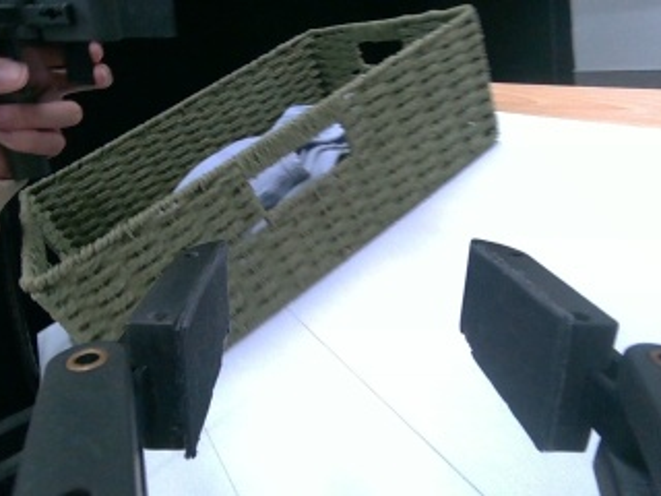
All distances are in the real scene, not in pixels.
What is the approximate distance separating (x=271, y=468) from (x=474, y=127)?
0.311 metres

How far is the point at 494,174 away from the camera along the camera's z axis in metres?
0.380

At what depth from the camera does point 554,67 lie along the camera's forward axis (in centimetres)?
124.4

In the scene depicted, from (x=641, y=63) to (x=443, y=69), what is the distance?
1608 millimetres

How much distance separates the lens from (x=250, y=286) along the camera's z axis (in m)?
0.319

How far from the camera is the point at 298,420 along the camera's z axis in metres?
0.260

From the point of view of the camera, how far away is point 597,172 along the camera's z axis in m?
0.337

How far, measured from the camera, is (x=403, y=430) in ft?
0.765

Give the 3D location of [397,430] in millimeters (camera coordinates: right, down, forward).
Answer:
(34, 95, 234)

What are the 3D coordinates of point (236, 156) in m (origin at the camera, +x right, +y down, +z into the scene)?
(-0.061, -0.060, 0.288)

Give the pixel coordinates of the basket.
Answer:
[281, 218]

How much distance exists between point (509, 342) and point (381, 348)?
197 mm

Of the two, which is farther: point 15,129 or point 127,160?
point 127,160

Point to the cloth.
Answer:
[306, 156]

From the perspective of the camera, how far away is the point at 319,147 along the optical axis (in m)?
0.448

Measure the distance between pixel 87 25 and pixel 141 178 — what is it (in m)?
0.313

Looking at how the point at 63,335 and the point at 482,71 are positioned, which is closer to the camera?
the point at 482,71

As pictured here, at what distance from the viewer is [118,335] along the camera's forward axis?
0.280 metres

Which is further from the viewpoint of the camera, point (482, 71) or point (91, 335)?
point (482, 71)
